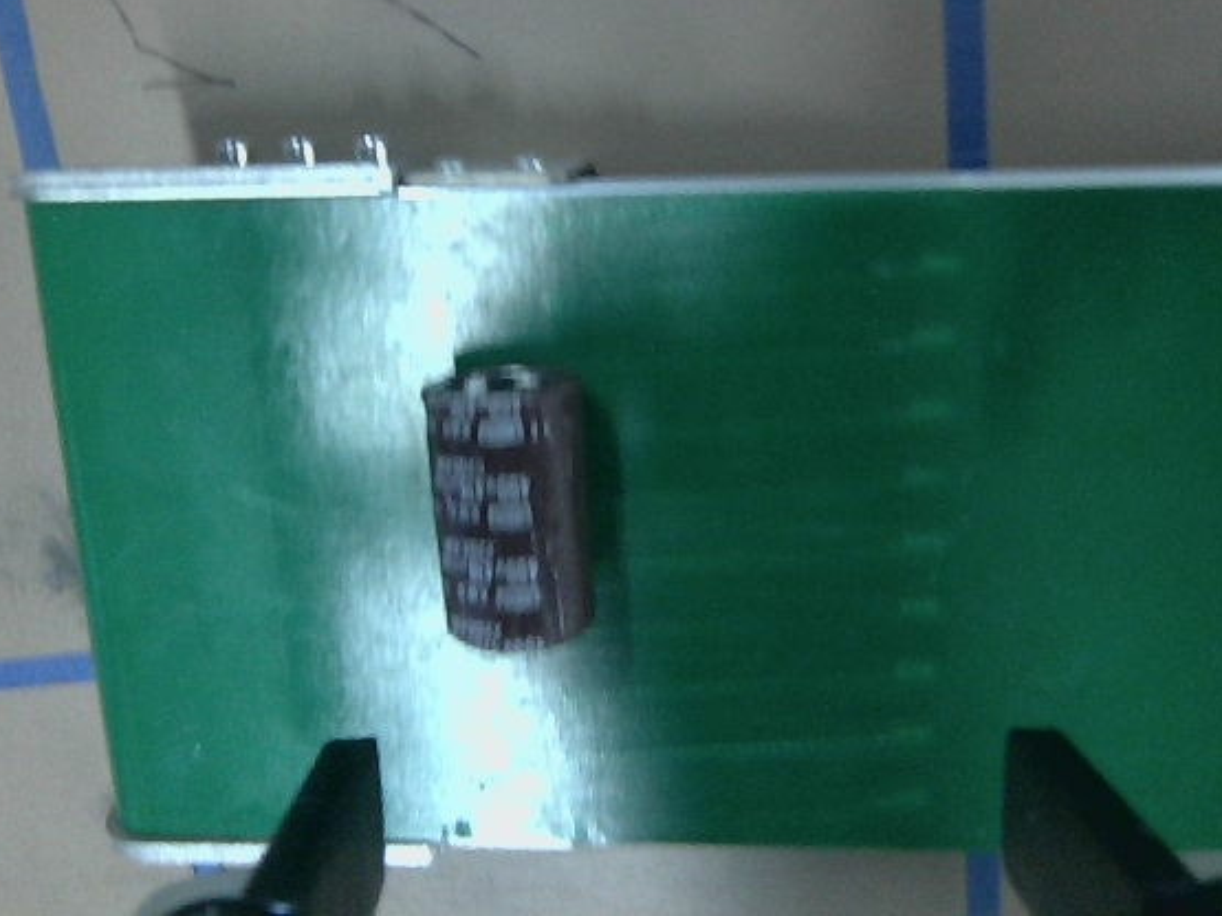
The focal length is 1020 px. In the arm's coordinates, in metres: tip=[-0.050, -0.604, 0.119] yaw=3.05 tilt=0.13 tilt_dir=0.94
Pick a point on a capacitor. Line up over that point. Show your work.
Capacitor: pixel (507, 421)
Spot straight below the gripper: (681, 597)
Offset right in the image ≈ -0.034 m
Offset up in the image ≈ 0.042 m
Image right, in the arm's axes = (cos(yaw), sin(yaw)) = (cos(3.05), sin(3.05)) = (-0.996, 0.091)
Image up, in the arm's axes = (-sin(yaw), cos(yaw)) = (-0.091, -0.996)
Move = offset right * image right + offset up * image up = -0.034 * (-0.996, 0.091) + 0.042 * (-0.091, -0.996) = (0.030, -0.045) m
Target = tip + move = (-0.050, -0.604) + (0.030, -0.045) = (-0.020, -0.649) m
Distance to move = sqrt(0.030^2 + (-0.045)^2) = 0.054 m
Lined up before the move (within 0.02 m)? 0.054 >= 0.02, so no
